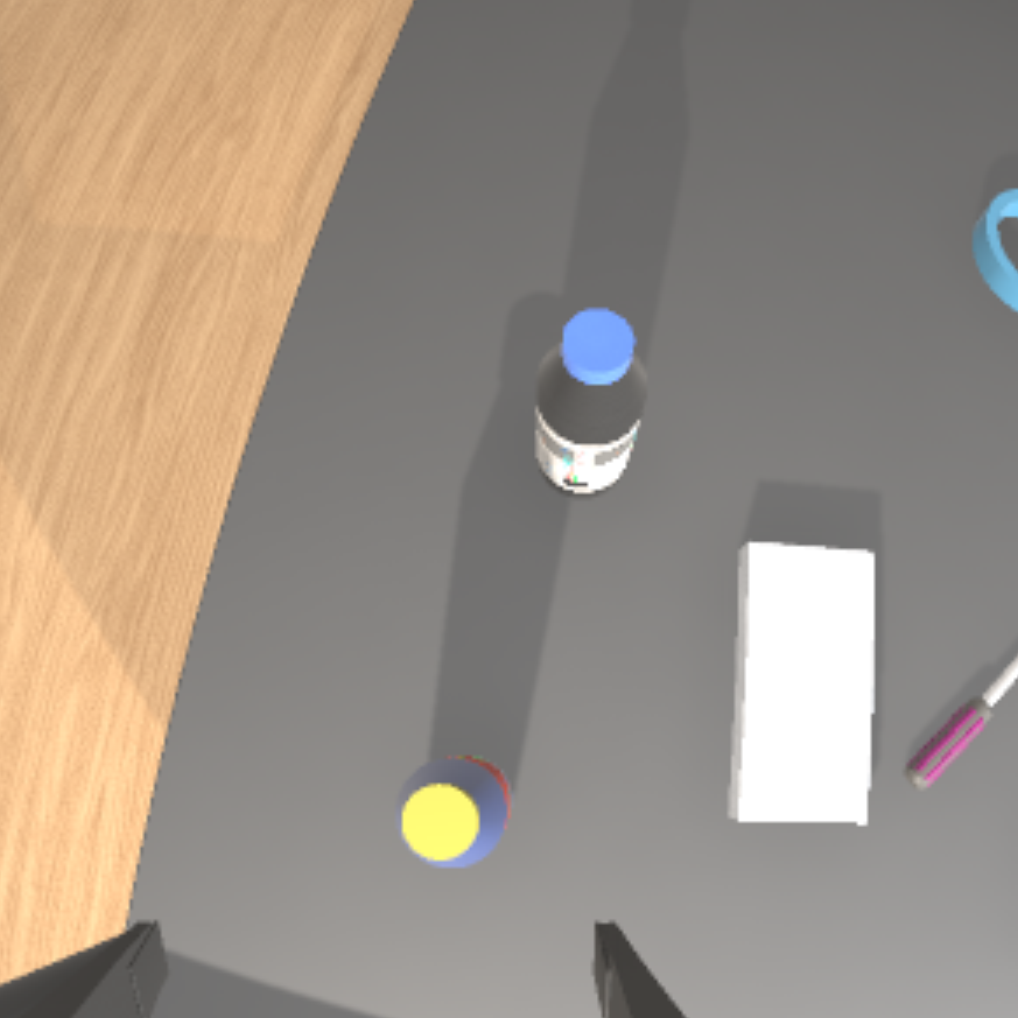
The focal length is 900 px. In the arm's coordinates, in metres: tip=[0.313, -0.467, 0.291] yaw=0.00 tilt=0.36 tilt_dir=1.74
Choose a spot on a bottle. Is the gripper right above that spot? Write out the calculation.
Bottle: at (453, 813)
Spot straight below the gripper: (467, 834)
Offset right in the image ≈ -0.005 m
Offset up in the image ≈ 0.008 m
Image right, in the arm's axes = (cos(yaw), sin(yaw)) = (cos(0.00), sin(0.00)) = (1.000, 0.000)
Image up, in the arm's axes = (-sin(yaw), cos(yaw)) = (0.000, 1.000)
Move = offset right * image right + offset up * image up = -0.005 * (1.000, 0.000) + 0.008 * (0.000, 1.000) = (-0.005, 0.008) m
Goal = tip + move = (0.313, -0.467) + (-0.005, 0.008) = (0.308, -0.459) m
Length of the move = sqrt((-0.005)^2 + 0.008^2) = 0.009 m
Lined up (within 0.02 m)? 0.009 < 0.02, so yes
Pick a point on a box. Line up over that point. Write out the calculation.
Box: at (802, 683)
Spot straight below the gripper: (467, 834)
Offset right in the image ≈ 0.173 m
Offset up in the image ≈ 0.062 m
Image right, in the arm's axes = (cos(yaw), sin(yaw)) = (cos(0.00), sin(0.00)) = (1.000, 0.000)
Image up, in the arm's axes = (-sin(yaw), cos(yaw)) = (0.000, 1.000)
Move = offset right * image right + offset up * image up = 0.173 * (1.000, 0.000) + 0.062 * (0.000, 1.000) = (0.173, 0.062) m
Goal = tip + move = (0.313, -0.467) + (0.173, 0.062) = (0.486, -0.405) m
Length of the move = sqrt(0.173^2 + 0.062^2) = 0.184 m
Already lined up (within 0.02 m)? 0.184 >= 0.02, so no
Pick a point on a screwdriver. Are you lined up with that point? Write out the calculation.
Screwdriver: at (970, 718)
Spot straight below the gripper: (467, 834)
Offset right in the image ≈ 0.280 m
Offset up in the image ≈ 0.037 m
Image right, in the arm's axes = (cos(yaw), sin(yaw)) = (cos(0.00), sin(0.00)) = (1.000, 0.000)
Image up, in the arm's axes = (-sin(yaw), cos(yaw)) = (0.000, 1.000)
Move = offset right * image right + offset up * image up = 0.280 * (1.000, 0.000) + 0.037 * (0.000, 1.000) = (0.280, 0.037) m
Goal = tip + move = (0.313, -0.467) + (0.280, 0.037) = (0.593, -0.430) m
Length of the move = sqrt(0.280^2 + 0.037^2) = 0.282 m
Lined up (within 0.02 m)? 0.282 >= 0.02, so no
